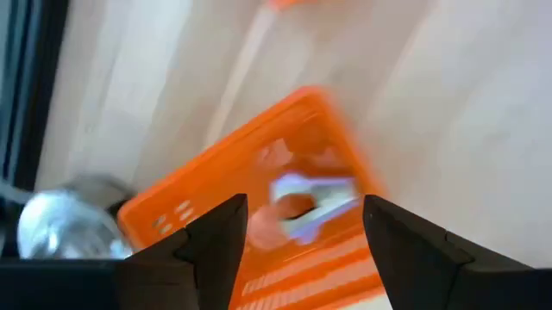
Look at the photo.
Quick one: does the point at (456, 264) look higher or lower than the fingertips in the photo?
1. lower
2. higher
1. lower
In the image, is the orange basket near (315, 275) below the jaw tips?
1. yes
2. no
1. yes
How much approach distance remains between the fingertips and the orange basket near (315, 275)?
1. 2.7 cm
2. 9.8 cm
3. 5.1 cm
3. 5.1 cm
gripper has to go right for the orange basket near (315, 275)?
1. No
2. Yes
2. Yes
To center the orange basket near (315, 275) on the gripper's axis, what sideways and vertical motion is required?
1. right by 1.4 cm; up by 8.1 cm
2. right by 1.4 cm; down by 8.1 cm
2. right by 1.4 cm; down by 8.1 cm
